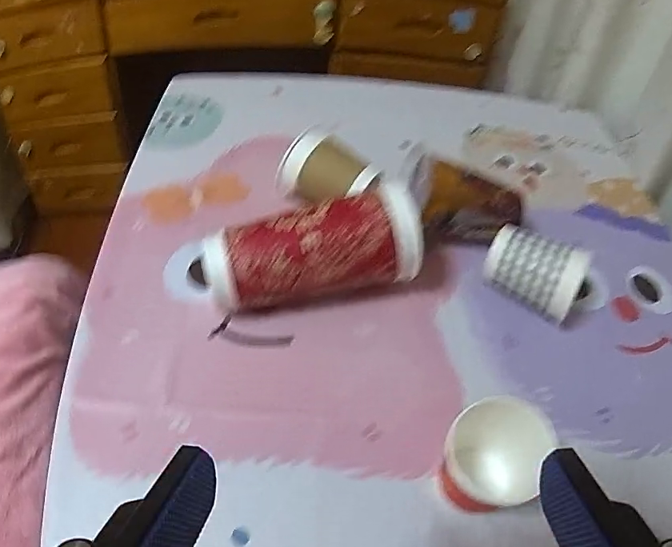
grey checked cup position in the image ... x=538, y=272
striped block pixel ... no striped block in this image
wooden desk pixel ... x=234, y=16
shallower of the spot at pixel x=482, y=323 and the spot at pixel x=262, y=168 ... spot at pixel x=482, y=323
